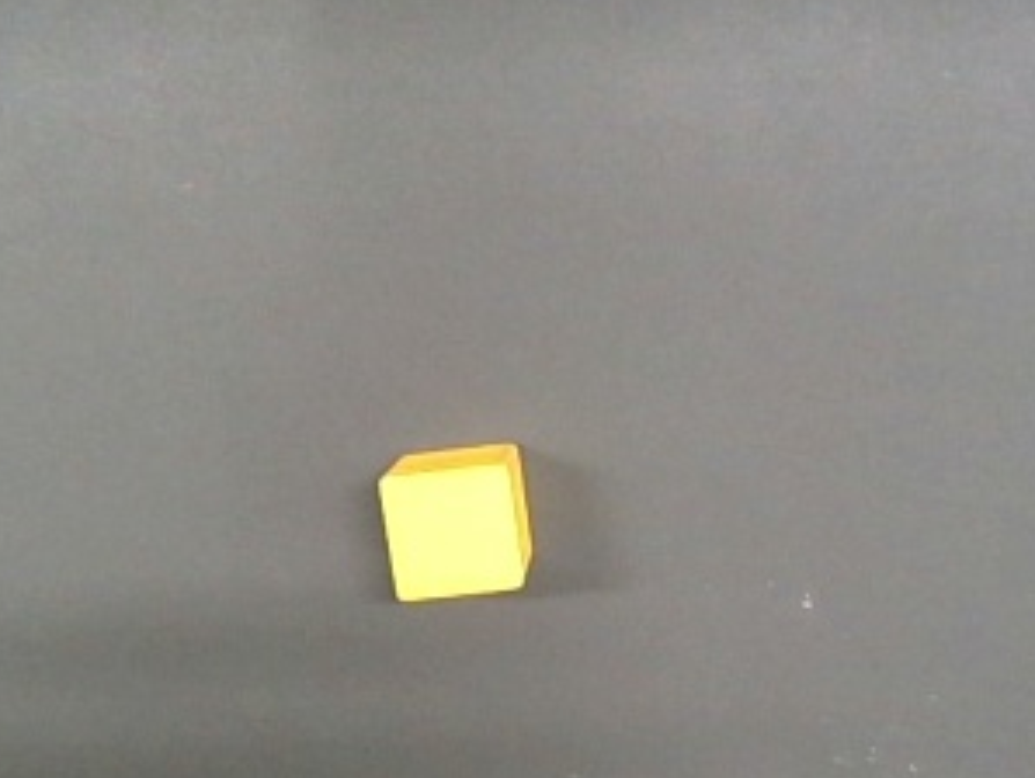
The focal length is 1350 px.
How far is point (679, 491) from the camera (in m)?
0.564
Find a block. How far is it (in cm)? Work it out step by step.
Pixel: (460, 526)
Endpoints: (387, 531), (525, 514)
Span in the image = sqrt((525 - 387)**2 + (531 - 514)**2) = 139 px
Physical span ~ 5.3 cm
Depth = focal length * physical span / span in the image = 1350 * 5.3 / 139 = 51.5 cm
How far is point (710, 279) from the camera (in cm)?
54.8
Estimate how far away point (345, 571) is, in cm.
57.6
